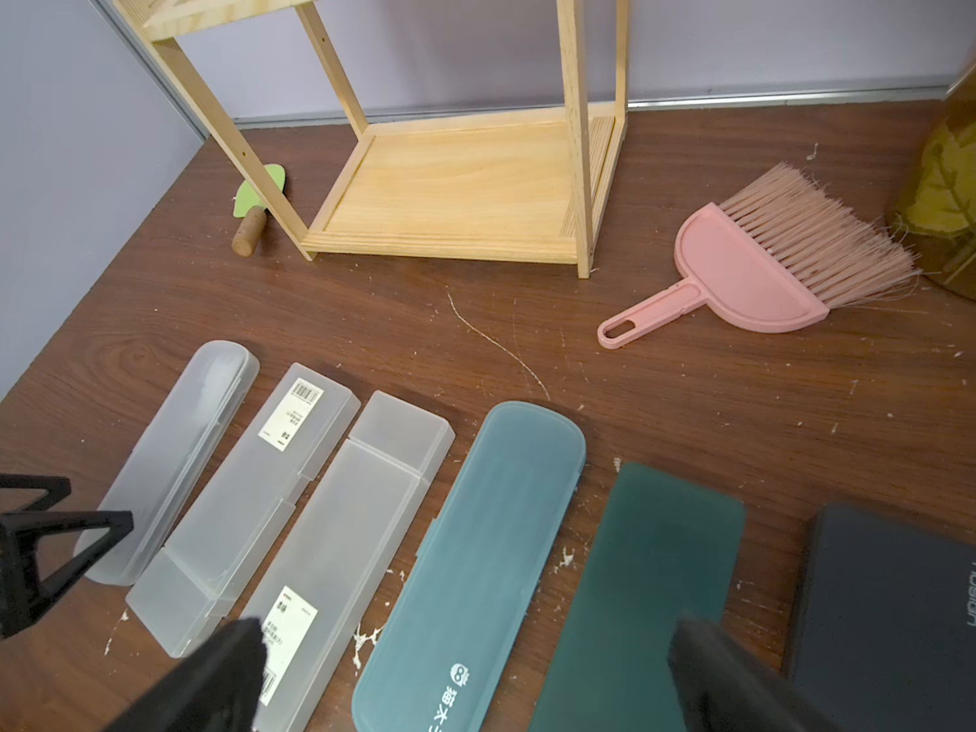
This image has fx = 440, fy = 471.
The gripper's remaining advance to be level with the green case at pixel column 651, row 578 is 11.5 centimetres.
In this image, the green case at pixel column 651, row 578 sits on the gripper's right.
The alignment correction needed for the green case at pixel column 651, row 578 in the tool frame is 11.0 centimetres to the right and 10.6 centimetres down.
